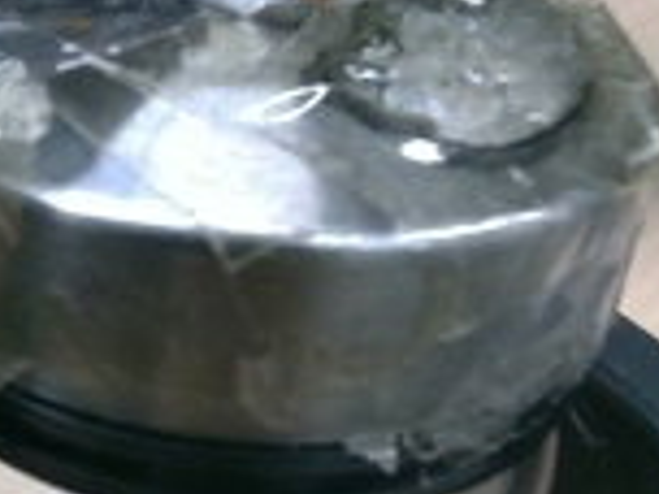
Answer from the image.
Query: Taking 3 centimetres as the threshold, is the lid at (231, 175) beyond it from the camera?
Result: Yes.
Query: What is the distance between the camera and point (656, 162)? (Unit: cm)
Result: 6.9 centimetres.
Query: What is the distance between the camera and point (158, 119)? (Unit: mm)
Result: 60 millimetres.
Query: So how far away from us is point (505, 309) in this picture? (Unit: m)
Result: 0.062 metres.
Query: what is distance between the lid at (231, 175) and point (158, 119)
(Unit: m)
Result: 0.007 metres.
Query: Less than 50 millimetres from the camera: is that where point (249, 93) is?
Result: No.
